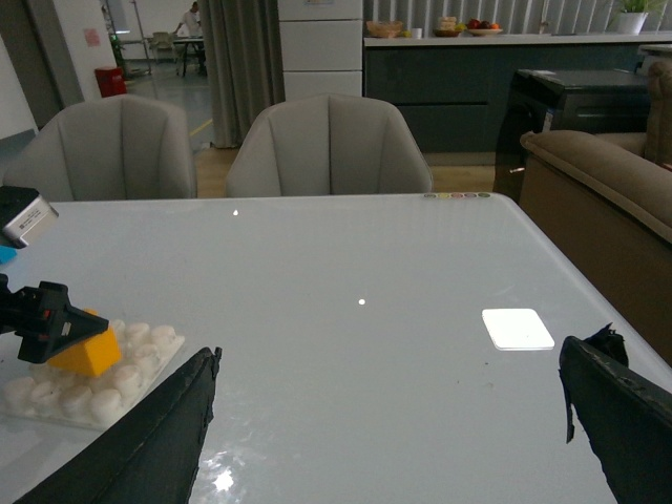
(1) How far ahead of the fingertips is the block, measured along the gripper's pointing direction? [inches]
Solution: 8.2 inches.
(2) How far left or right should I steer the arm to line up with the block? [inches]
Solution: 9.3 inches left.
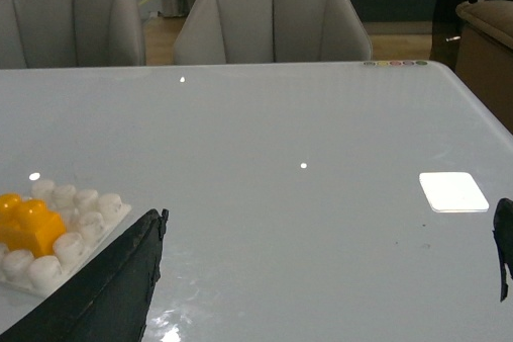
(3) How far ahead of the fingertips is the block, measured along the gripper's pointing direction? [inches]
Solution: 8.0 inches.
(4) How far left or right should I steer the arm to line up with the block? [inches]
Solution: 9.8 inches left.
